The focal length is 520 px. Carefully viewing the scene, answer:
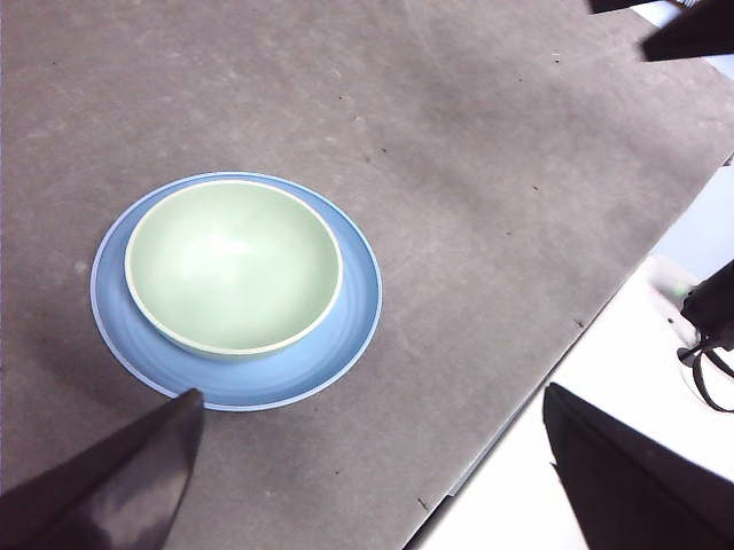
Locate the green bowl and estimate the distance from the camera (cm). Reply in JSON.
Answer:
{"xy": [228, 262], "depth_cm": 40.1}

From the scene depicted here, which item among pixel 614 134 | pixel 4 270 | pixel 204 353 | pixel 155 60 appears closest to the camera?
pixel 204 353

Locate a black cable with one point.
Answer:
(711, 354)

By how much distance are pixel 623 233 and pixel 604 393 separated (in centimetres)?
19.5

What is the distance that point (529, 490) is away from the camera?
1.219 ft

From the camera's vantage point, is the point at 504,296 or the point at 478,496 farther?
the point at 504,296

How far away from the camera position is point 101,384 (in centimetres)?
33.6

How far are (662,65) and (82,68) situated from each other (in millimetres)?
768

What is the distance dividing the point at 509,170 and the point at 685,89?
39.7 centimetres

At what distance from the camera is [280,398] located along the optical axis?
350mm

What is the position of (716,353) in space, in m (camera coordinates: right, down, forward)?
(0.311, 0.071, 0.478)

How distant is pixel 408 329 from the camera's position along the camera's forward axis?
1.366 feet

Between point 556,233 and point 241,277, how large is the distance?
1.023 ft

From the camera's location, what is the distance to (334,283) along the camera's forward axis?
0.379 m

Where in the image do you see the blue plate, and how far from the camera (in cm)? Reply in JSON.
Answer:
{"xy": [357, 300], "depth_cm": 40.4}

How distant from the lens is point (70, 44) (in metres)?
0.490

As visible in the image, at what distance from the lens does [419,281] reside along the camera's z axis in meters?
0.443

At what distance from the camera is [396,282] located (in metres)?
0.437

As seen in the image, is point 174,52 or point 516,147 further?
point 516,147

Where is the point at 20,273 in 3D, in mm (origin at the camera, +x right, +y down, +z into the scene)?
(-245, -2, 361)
